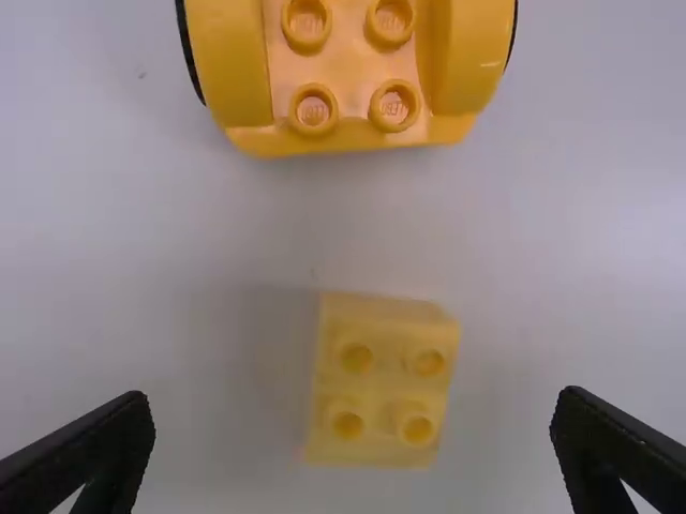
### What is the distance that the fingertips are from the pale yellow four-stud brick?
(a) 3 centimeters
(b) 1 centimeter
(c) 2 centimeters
b

